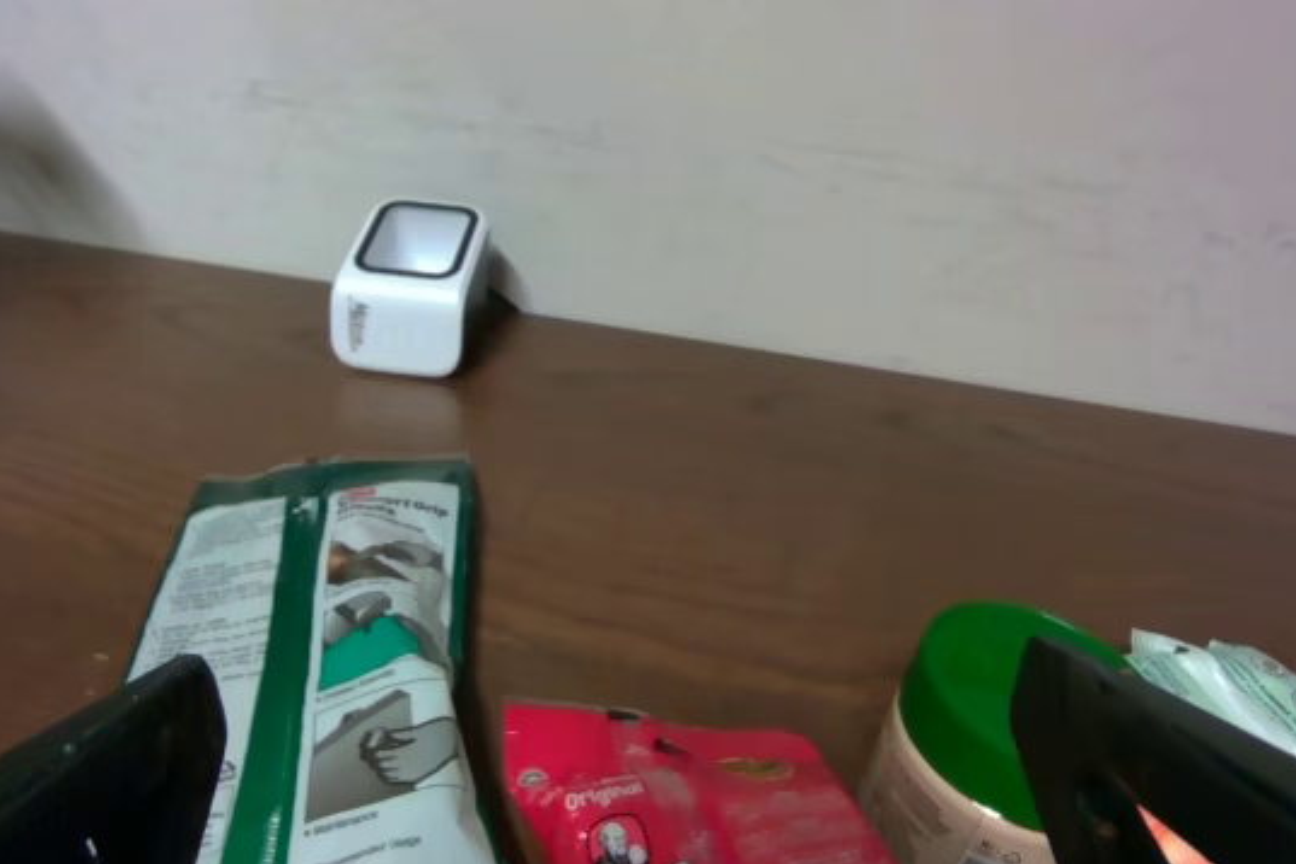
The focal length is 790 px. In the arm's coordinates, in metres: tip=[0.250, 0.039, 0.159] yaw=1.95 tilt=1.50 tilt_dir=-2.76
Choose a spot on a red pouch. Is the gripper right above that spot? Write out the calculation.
Red pouch: pixel (645, 795)
Where the gripper would land: below the image
Offset right in the image ≈ 0.021 m
Offset up in the image ≈ 0.084 m
Image right, in the arm's axes = (cos(yaw), sin(yaw)) = (cos(1.95), sin(1.95)) = (-0.370, 0.929)
Image up, in the arm's axes = (-sin(yaw), cos(yaw)) = (-0.929, -0.370)
Move = offset right * image right + offset up * image up = 0.021 * (-0.370, 0.929) + 0.084 * (-0.929, -0.370) = (-0.086, -0.012) m
Target = tip + move = (0.250, 0.039) + (-0.086, -0.012) = (0.164, 0.027) m
Distance to move = sqrt((-0.086)^2 + (-0.012)^2) = 0.087 m
Lined up (within 0.02 m)? 0.087 >= 0.02, so no
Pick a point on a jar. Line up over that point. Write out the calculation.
Jar: pixel (944, 797)
Where the gripper would land: below the image
Offset right in the image ≈ 0.103 m
Offset up in the image ≈ 0.076 m
Image right, in the arm's axes = (cos(yaw), sin(yaw)) = (cos(1.95), sin(1.95)) = (-0.370, 0.929)
Image up, in the arm's axes = (-sin(yaw), cos(yaw)) = (-0.929, -0.370)
Move = offset right * image right + offset up * image up = 0.103 * (-0.370, 0.929) + 0.076 * (-0.929, -0.370) = (-0.109, 0.068) m
Target = tip + move = (0.250, 0.039) + (-0.109, 0.068) = (0.141, 0.107) m
Distance to move = sqrt((-0.109)^2 + 0.068^2) = 0.128 m
Already lined up (within 0.02 m)? 0.128 >= 0.02, so no
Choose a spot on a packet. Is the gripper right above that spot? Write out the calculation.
Packet: pixel (317, 570)
Where the gripper would land: below the image
Offset right in the image ≈ -0.109 m
Offset up in the image ≈ 0.186 m
Image right, in the arm's axes = (cos(yaw), sin(yaw)) = (cos(1.95), sin(1.95)) = (-0.370, 0.929)
Image up, in the arm's axes = (-sin(yaw), cos(yaw)) = (-0.929, -0.370)
Move = offset right * image right + offset up * image up = -0.109 * (-0.370, 0.929) + 0.186 * (-0.929, -0.370) = (-0.132, -0.170) m
Target = tip + move = (0.250, 0.039) + (-0.132, -0.170) = (0.118, -0.131) m
Distance to move = sqrt((-0.132)^2 + (-0.170)^2) = 0.215 m
Lined up (within 0.02 m)? 0.215 >= 0.02, so no
